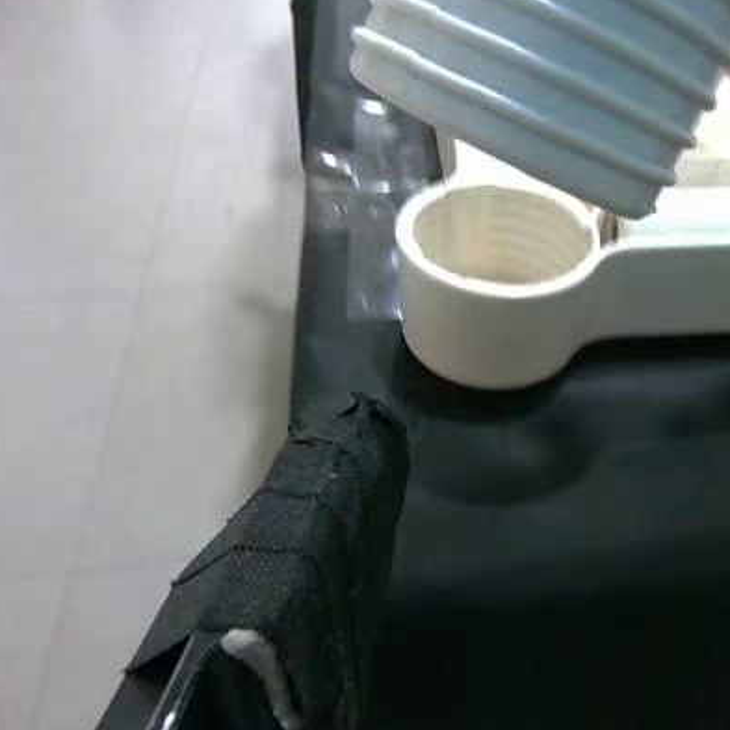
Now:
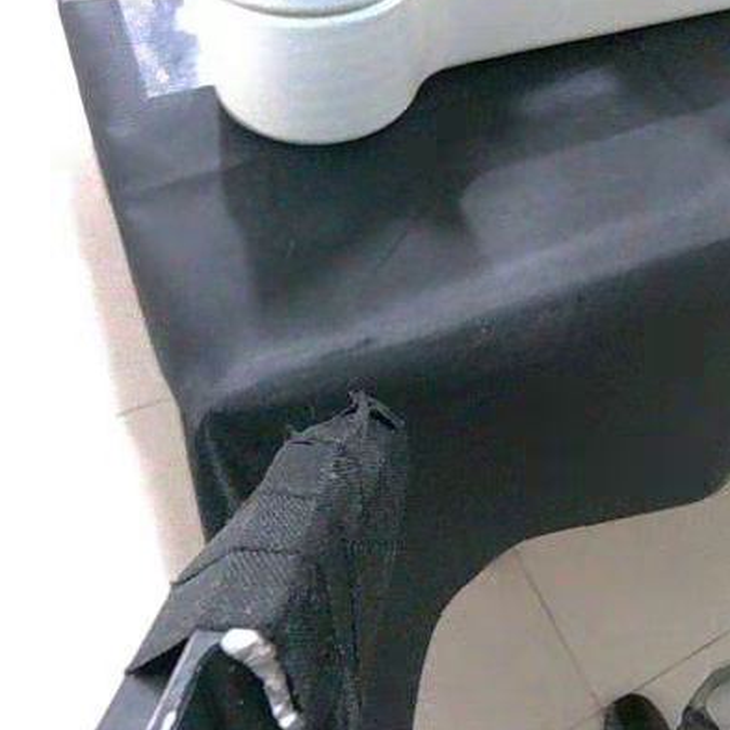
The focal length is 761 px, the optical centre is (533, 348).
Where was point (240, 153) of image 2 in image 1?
[407, 379]
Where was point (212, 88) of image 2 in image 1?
[399, 322]
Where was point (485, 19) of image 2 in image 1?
[648, 304]
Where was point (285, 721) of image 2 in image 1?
on the gripper
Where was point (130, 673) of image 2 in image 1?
on the gripper
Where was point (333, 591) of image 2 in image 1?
on the gripper
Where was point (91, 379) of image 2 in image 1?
hidden
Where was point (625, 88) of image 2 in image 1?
out of view
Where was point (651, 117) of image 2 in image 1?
out of view
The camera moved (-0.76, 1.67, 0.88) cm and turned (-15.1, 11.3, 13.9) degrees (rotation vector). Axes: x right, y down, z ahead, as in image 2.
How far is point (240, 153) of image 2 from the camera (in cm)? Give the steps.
Same point in image 1: (407, 379)
Lens distortion: small
Without the rotation = (407, 379) rotated by (15.1, -11.3, -13.9) degrees = (229, 224)
Disparity in y = 224 - 153 = 71 px
Pixels from centre = 224 - 348 = -124 px
Depth = (focal length × move down - pixels from centre × move ahead) / disparity = (761 × 1.67 - (-124) × 0.88) / 71 = (1270.87 - (-109.12)) / 71 = 1379.99 / 71 = 19.4 cm
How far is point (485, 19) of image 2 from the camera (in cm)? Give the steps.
Same point in image 1: (648, 304)
Lens distortion: small
Without the rotation = (648, 304) rotated by (15.1, -11.3, -13.9) degrees = (460, 88)
Disparity in y = 88 - 19 = 69 px
Pixels from centre = 88 - 348 = -260 px
Depth = (focal length × move down - pixels from centre × move ahead) / disparity = (761 × 1.67 - (-260) × 0.88) / 69 = (1270.87 - (-228.8)) / 69 = 1499.67 / 69 = 21.7 cm
